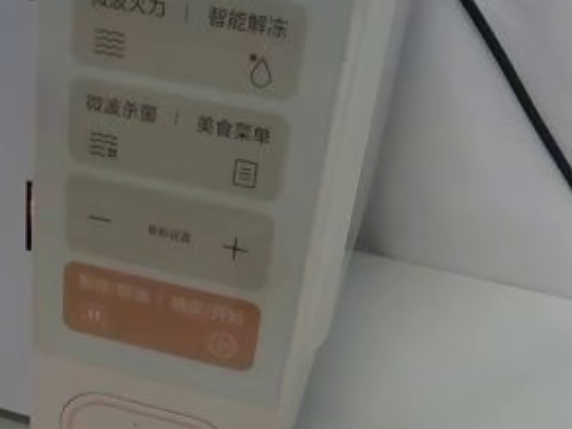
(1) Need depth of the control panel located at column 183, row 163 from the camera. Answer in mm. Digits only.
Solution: 203
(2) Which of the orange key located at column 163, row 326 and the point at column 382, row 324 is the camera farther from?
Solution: point at column 382, row 324
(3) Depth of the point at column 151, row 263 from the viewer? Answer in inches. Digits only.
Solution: 8.4
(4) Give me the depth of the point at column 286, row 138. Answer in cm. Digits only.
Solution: 19.6
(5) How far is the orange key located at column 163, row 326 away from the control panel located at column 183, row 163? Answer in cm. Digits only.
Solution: 5.0
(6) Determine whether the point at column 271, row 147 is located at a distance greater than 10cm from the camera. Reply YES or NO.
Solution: YES
